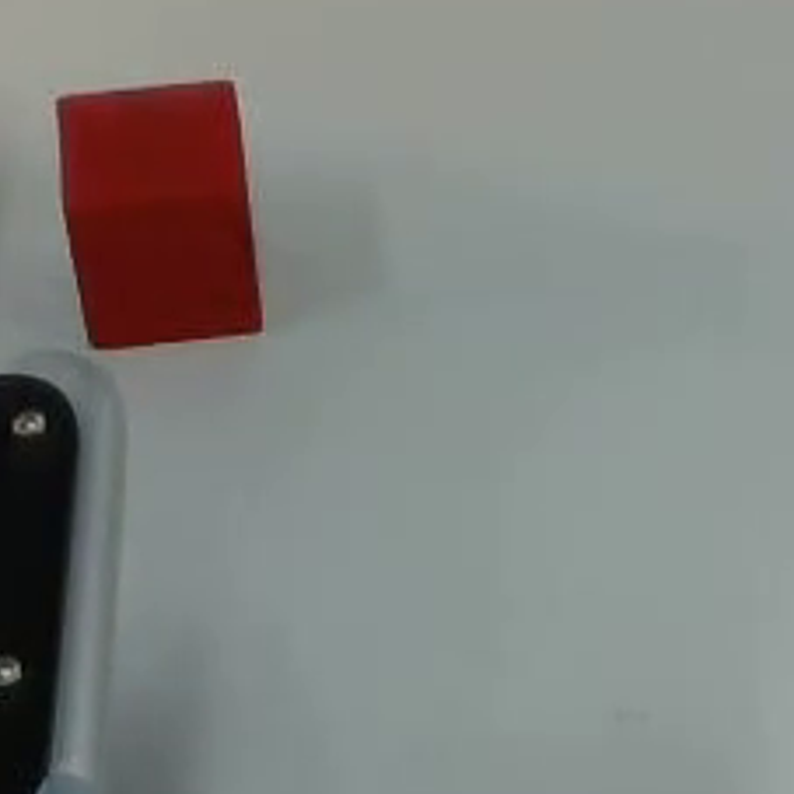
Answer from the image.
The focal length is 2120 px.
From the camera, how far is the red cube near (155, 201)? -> 0.548 meters
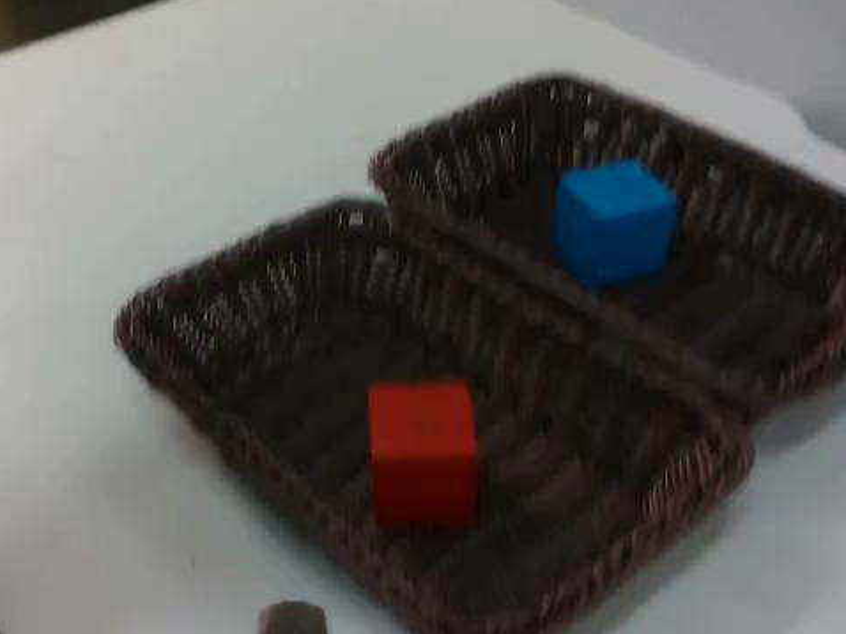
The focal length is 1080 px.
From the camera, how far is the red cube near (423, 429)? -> 0.503 meters
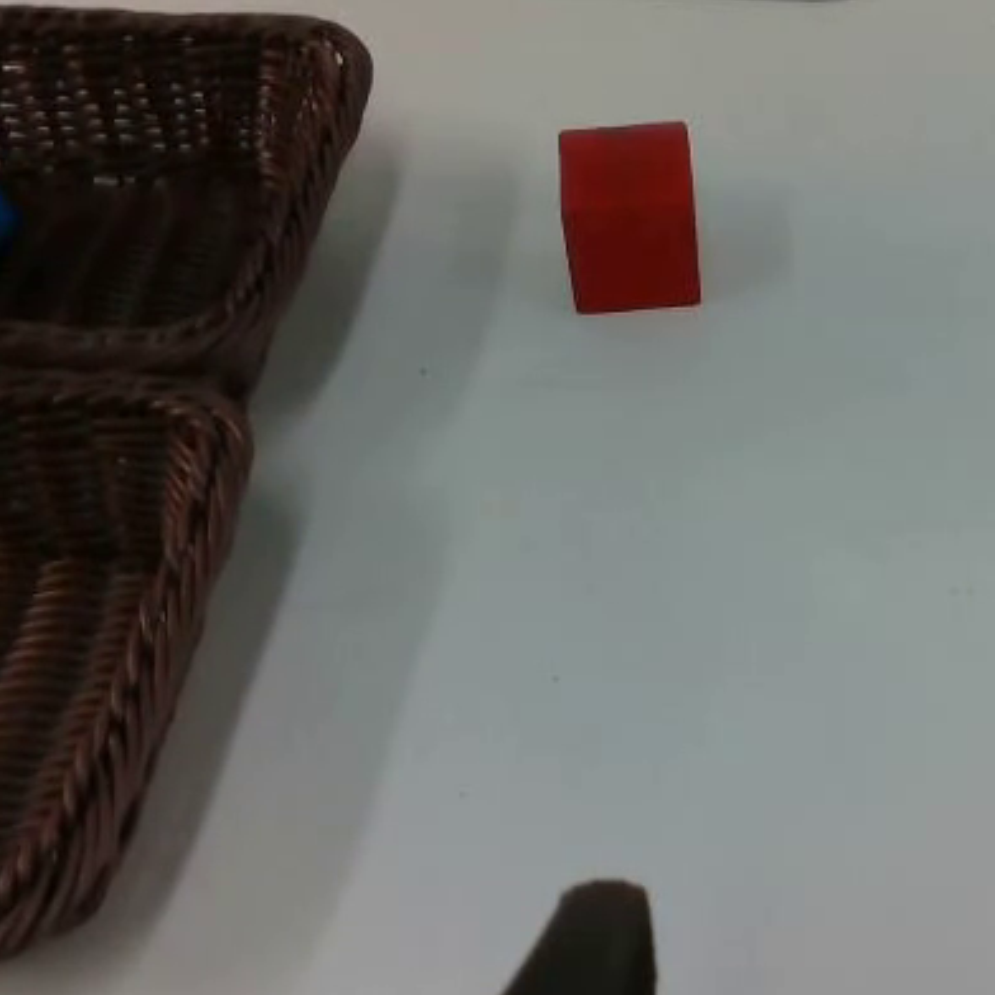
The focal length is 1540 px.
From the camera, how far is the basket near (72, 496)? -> 0.488 meters
